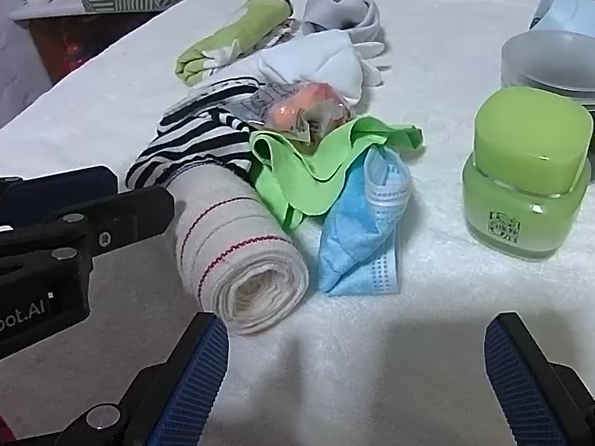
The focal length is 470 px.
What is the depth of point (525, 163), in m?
0.166
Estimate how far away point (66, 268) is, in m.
0.096
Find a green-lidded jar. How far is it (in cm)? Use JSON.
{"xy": [531, 179], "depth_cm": 16.8}
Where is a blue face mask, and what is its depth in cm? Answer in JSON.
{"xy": [363, 232], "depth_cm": 17.5}
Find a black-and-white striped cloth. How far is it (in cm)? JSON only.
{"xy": [188, 140], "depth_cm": 22.4}
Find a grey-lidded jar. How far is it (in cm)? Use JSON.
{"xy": [566, 64], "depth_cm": 20.7}
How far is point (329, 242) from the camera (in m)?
0.183
